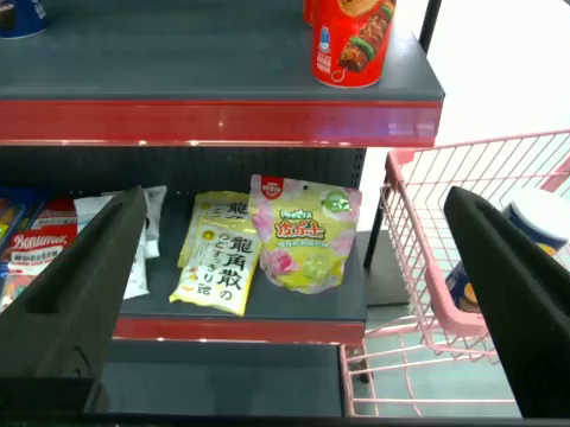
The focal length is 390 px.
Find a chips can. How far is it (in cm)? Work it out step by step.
Location: (350, 21)
Endpoints: (314, 43), (387, 43)
Size in the image = 387 - 314 = 73 px
True size: about 6.1 cm
Depth = focal length * true size / size in the image = 390 * 6.1 / 73 = 32.6 cm
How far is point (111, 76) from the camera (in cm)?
37.0
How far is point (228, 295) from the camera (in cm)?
66.1
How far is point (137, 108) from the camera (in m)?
0.346
